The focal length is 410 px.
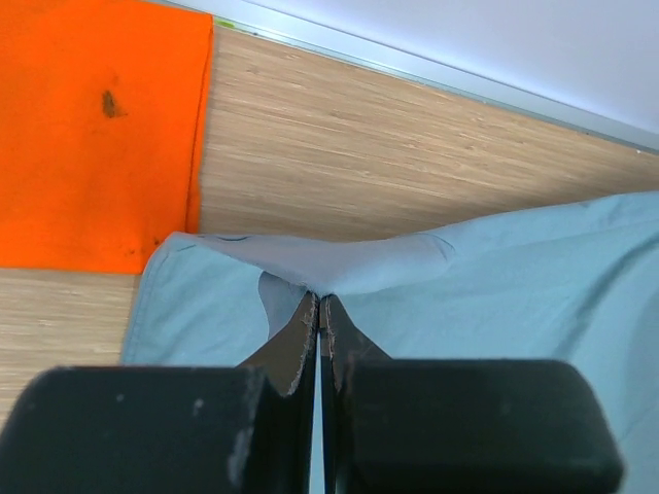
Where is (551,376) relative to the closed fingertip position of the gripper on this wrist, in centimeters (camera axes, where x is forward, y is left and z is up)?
(-11.6, -2.2, 0.8)

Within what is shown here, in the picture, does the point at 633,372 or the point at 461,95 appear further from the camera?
the point at 633,372

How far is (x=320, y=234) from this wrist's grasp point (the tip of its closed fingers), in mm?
224

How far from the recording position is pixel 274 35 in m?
0.37

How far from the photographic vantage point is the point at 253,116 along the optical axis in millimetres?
354

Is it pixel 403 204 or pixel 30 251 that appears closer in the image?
pixel 30 251

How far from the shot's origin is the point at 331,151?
376 millimetres

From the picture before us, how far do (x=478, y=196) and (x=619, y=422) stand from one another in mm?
336

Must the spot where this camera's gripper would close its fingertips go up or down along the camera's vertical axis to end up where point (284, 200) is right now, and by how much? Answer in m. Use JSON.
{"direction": "up", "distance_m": 0.062}

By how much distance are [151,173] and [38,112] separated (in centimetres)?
8.6

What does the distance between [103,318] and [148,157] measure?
13.0 centimetres

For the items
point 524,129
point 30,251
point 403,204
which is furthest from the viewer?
point 524,129

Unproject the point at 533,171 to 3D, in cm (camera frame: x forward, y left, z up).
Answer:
(45.5, -23.1, 8.8)

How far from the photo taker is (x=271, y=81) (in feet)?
1.18

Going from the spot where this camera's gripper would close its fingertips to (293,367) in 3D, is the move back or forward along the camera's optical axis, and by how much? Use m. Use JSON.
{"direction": "back", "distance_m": 0.070}

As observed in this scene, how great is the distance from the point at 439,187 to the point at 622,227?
250mm

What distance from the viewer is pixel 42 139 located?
28.8 centimetres

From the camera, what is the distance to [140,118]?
1.009ft

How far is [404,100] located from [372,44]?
6.3 centimetres

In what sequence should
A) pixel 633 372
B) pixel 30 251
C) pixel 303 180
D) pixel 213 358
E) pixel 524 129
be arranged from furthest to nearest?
pixel 633 372, pixel 524 129, pixel 303 180, pixel 213 358, pixel 30 251

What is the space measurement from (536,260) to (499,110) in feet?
0.56

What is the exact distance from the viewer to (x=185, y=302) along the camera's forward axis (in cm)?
32.8

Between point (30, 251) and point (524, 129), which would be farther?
point (524, 129)

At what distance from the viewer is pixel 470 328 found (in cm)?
41.6

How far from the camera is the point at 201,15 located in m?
0.32

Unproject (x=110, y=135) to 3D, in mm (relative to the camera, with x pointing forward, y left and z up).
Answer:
(302, 165, 86)

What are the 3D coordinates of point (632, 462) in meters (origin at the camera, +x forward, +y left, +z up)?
(0.491, -0.371, -0.262)
